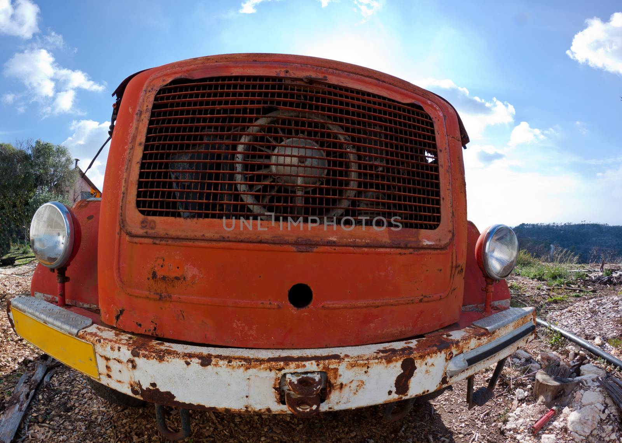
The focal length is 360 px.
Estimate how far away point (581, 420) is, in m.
2.449
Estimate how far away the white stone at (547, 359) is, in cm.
319.5
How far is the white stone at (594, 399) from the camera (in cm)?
256.8
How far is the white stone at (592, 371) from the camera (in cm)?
298.2
